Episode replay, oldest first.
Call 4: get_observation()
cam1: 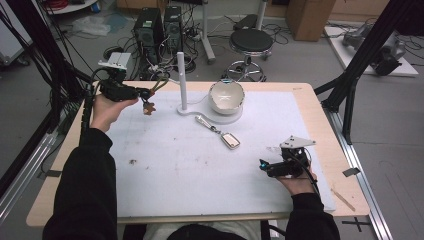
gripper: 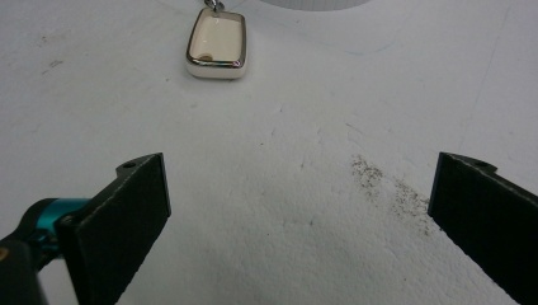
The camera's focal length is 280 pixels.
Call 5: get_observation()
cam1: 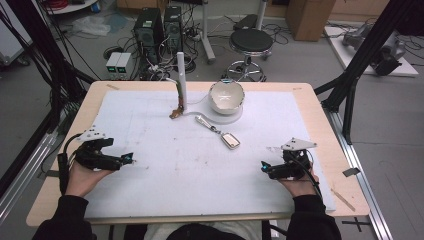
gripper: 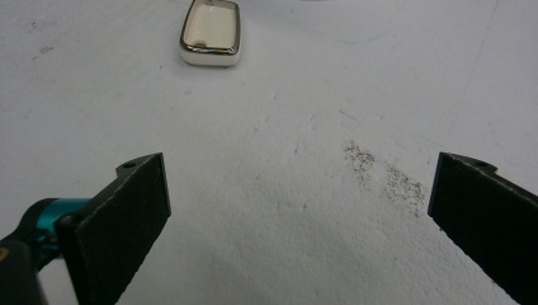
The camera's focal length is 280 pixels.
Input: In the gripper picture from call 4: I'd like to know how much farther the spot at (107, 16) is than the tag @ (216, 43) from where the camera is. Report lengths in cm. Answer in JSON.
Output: {"answer_cm": 3.0}
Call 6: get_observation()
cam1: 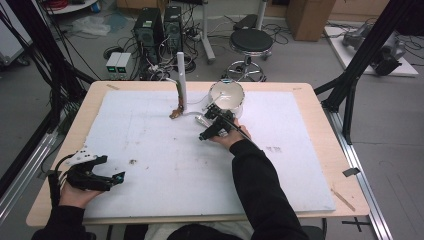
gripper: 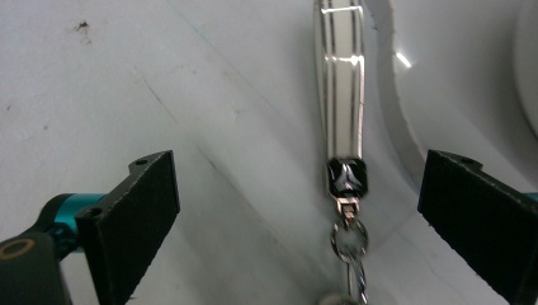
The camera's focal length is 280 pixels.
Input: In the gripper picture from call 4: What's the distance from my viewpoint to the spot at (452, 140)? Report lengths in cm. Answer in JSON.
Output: {"answer_cm": 17.0}
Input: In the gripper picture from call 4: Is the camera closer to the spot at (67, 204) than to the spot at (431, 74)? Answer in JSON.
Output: {"answer": true}
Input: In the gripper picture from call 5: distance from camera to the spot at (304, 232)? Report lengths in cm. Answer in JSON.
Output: {"answer_cm": 13.4}
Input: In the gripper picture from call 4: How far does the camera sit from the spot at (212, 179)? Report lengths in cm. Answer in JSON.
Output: {"answer_cm": 14.9}
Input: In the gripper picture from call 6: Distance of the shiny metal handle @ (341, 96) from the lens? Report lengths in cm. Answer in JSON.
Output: {"answer_cm": 10.7}
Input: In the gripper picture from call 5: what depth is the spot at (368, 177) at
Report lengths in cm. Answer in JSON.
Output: {"answer_cm": 15.2}
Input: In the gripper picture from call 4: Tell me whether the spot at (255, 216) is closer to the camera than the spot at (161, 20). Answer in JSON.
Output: {"answer": true}
